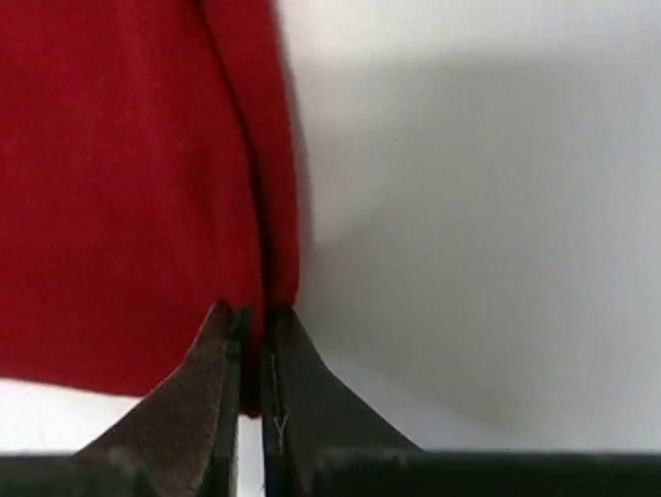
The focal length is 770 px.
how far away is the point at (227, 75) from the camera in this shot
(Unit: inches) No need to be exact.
Around 5 inches.
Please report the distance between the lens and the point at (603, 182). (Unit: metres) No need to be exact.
Around 0.12 metres.
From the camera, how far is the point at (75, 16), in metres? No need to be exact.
Around 0.14 metres.
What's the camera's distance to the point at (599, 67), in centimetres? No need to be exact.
Around 11 centimetres.
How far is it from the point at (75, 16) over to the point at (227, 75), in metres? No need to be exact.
Around 0.03 metres.
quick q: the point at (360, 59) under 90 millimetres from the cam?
No.
